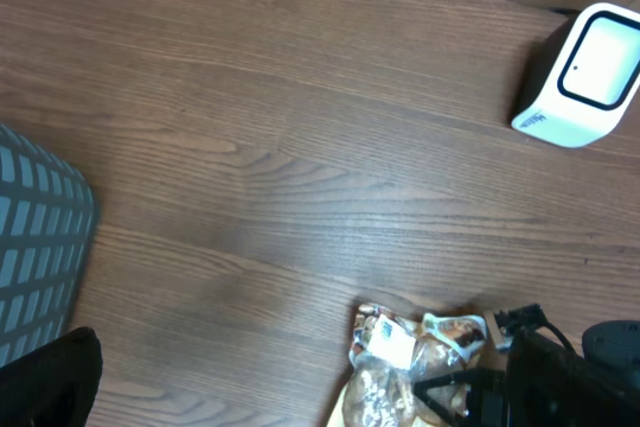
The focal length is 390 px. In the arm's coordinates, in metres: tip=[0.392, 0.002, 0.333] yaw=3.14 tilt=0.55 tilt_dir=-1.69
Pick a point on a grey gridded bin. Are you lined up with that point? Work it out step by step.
Grey gridded bin: at (7, 211)
Spot straight below the gripper: (276, 271)
Gap right in the picture ~ -0.176 m
Gap up in the picture ~ 0.048 m
Picture right, in the arm's axes = (cos(yaw), sin(yaw)) = (cos(3.14), sin(3.14)) = (-1.000, 0.002)
Picture up, in the arm's axes = (-sin(yaw), cos(yaw)) = (-0.002, -1.000)
Move = gap right * picture right + gap up * picture up = -0.176 * (-1.000, 0.002) + 0.048 * (-0.002, -1.000) = (0.176, -0.048) m
Goal = tip + move = (0.392, 0.002) + (0.176, -0.048) = (0.568, -0.046) m
Length of the move = sqrt(0.176**2 + (-0.048)**2) = 0.182 m
Lined up (within 0.02 m)? 0.182 >= 0.02, so no
